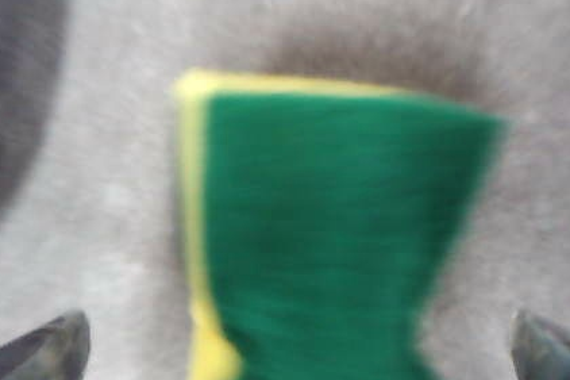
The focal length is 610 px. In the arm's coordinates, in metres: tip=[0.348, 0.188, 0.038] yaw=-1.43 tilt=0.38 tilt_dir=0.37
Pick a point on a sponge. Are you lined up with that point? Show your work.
Sponge: at (320, 318)
Going straight down, the gripper lands at: (303, 325)
Offset right in the image ≈ 0.004 m
Offset up in the image ≈ 0.002 m
Image right, in the arm's axes = (cos(yaw), sin(yaw)) = (cos(-1.43), sin(-1.43)) = (0.140, -0.990)
Image up, in the arm's axes = (-sin(yaw), cos(yaw)) = (0.990, 0.140)
Move = offset right * image right + offset up * image up = 0.004 * (0.140, -0.990) + 0.002 * (0.990, 0.140) = (0.003, -0.004) m
Target = tip + move = (0.348, 0.188) + (0.003, -0.004) = (0.351, 0.184) m
Distance to move = sqrt(0.003^2 + (-0.004)^2) = 0.005 m
Lined up (within 0.02 m)? 0.005 < 0.02, so yes
